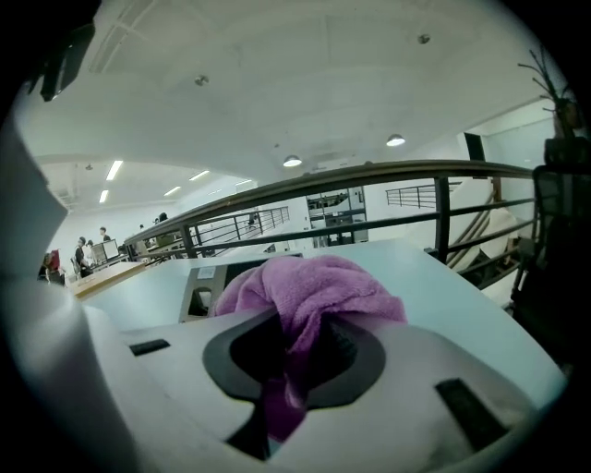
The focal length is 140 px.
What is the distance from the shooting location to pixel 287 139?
371.0cm

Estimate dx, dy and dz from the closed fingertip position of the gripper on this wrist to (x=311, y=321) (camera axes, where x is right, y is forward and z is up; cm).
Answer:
(1.7, -2.6, -0.3)

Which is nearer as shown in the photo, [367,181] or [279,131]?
[367,181]

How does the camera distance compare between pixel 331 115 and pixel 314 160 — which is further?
pixel 314 160

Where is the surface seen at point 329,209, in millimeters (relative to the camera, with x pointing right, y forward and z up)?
(1702, 7010, 1239)

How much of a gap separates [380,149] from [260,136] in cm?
413.4

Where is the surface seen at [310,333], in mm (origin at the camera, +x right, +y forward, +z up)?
(10, 81, -67)

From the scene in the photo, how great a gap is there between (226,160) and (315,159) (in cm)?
333.9

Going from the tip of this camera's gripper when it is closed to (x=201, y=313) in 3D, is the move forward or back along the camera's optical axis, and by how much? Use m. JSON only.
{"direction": "forward", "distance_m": 0.022}

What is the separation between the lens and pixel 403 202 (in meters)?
4.279

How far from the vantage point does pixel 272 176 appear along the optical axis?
209.51 inches

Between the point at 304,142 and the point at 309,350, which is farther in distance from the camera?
the point at 304,142

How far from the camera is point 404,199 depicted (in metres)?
4.227

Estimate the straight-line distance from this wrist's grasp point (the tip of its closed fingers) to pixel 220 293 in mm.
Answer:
87

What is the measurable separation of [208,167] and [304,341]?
3.601 meters

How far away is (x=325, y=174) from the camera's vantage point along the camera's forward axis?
520 mm

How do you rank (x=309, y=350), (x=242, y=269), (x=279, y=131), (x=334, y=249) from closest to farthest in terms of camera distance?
(x=309, y=350) < (x=242, y=269) < (x=334, y=249) < (x=279, y=131)

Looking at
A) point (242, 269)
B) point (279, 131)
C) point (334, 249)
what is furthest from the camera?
point (279, 131)

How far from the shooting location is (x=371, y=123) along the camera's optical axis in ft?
9.957

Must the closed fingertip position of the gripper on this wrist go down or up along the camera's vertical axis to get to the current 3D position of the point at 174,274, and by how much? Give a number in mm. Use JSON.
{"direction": "down", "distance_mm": 120}

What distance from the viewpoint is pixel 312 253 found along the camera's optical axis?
0.437 meters

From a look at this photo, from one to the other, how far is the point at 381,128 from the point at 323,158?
7.685 ft

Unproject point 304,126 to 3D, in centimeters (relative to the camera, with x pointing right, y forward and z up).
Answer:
(22.1, 324.3, 291.5)

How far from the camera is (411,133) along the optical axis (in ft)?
9.002

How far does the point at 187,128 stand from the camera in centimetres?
178.6

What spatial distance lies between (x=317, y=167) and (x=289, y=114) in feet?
9.350

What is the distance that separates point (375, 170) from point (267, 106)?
3.371 m
